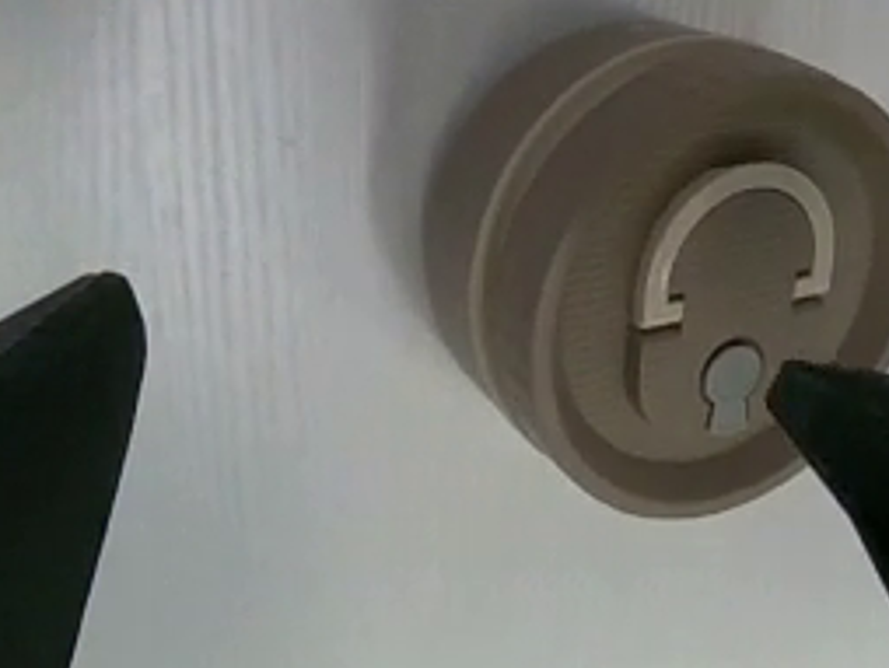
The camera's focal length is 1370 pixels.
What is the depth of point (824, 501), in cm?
44.5
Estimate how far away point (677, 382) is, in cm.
31.4
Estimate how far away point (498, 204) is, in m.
0.311
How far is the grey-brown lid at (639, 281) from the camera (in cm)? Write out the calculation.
True size ≈ 10.6 cm
Edges: (518, 422), (818, 76)
Size in the image = sqrt((818 - 518)^2 + (422 - 76)^2) = 458 px
Distance from the camera = focal length * true size / size in the image = 1370 * 10.6 / 458 = 31.7 cm
